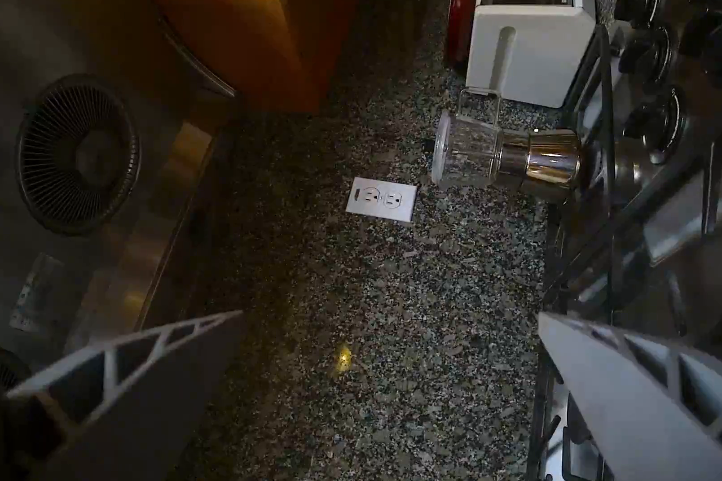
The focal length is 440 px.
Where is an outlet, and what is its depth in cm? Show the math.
Position in the image: (372, 197)
Edge pixels: (350, 193), (412, 204)
Span in pixels = √((412 - 350)² + (204 - 193)²) = 63 px
Actual span ≈ 11.1 cm
Depth = focal length × actual span / span in pixels = 440 × 11.1 / 63 = 77.5 cm
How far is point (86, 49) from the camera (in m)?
0.532
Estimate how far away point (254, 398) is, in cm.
62.6
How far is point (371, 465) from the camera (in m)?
0.578
